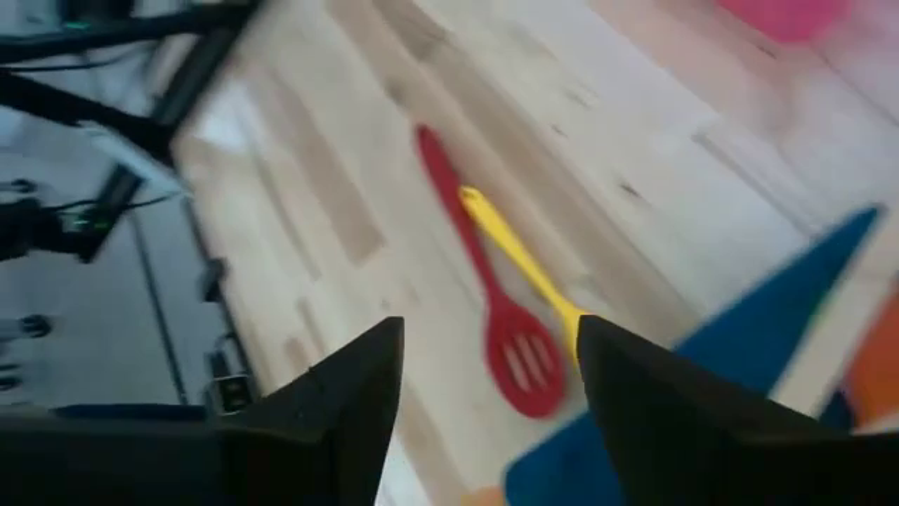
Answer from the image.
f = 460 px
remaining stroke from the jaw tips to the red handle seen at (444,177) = 300 millimetres.
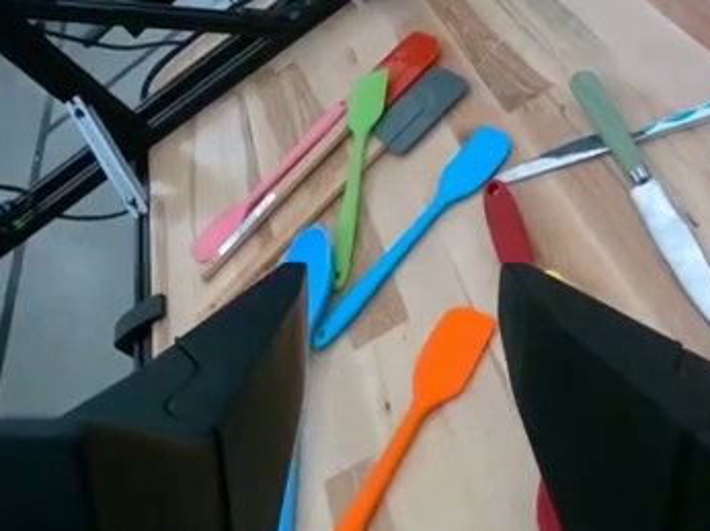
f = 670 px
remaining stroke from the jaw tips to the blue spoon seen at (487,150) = 373 millimetres.
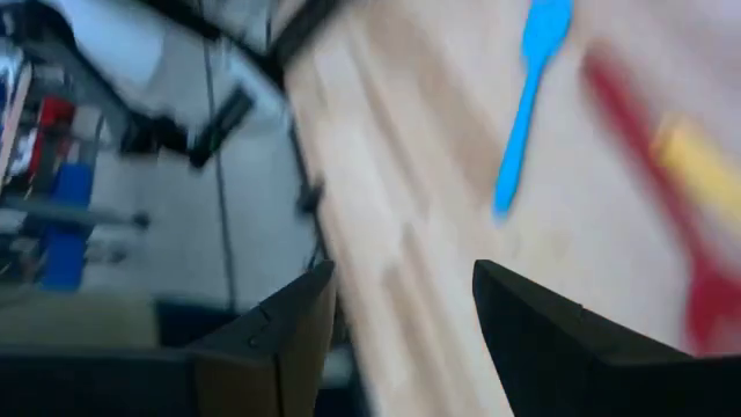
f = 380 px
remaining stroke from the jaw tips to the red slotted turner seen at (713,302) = 90 millimetres.
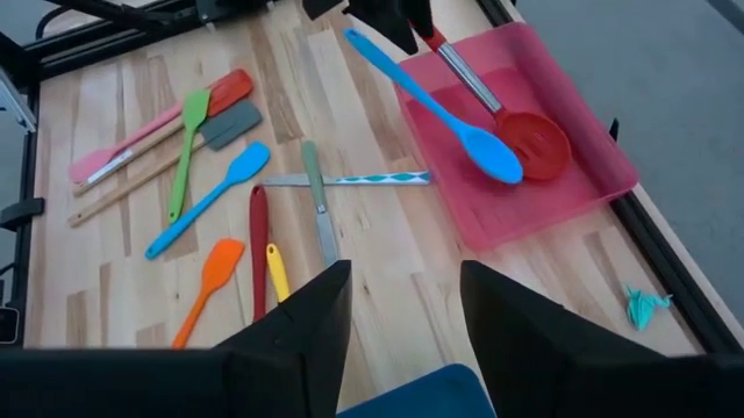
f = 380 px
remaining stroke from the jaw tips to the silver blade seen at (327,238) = 324 millimetres.
